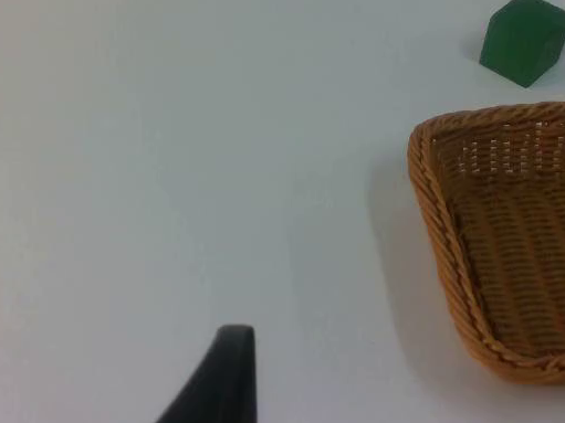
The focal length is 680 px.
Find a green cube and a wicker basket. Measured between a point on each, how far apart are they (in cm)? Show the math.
Green cube: at (527, 31), depth ~ 54.5 cm
Wicker basket: at (518, 183), depth ~ 48.7 cm
Gap in the image plane ~ 12.5 cm
Depth gap = 54.5 - 48.7 = 5.8 cm
Straight-line distance = sqrt(gap in the image plane**2 + depth gap**2) = sqrt(12.5**2 + 5.8**2) = 13.8 cm
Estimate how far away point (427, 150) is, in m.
0.442
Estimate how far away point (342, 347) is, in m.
0.424
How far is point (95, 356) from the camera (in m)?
0.427
